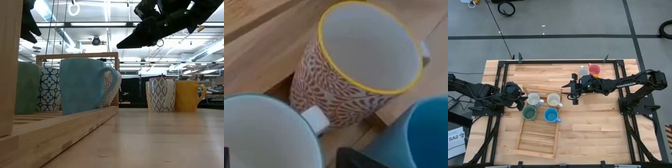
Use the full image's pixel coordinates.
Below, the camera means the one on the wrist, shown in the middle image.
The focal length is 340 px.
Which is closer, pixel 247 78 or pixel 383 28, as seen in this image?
pixel 383 28

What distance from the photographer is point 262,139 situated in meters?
0.213

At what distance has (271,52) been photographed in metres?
0.365

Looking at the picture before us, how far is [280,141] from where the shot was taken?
215 mm

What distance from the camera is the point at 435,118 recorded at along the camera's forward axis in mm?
297

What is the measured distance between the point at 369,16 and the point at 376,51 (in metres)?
0.029

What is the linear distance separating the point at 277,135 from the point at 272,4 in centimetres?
8.4

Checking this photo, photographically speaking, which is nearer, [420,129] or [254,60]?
[420,129]

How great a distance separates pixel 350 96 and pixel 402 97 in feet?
0.582

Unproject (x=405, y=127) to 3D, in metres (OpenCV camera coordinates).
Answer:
(0.046, 0.030, 0.246)

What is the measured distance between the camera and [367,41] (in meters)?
0.286

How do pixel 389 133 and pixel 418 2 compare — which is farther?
pixel 418 2

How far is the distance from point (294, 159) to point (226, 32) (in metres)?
0.095

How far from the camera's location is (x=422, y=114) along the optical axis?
29.2 centimetres

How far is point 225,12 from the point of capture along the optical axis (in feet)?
0.537

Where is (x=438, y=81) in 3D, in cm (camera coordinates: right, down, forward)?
(12.0, -0.1, 45.1)

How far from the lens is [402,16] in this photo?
486 millimetres
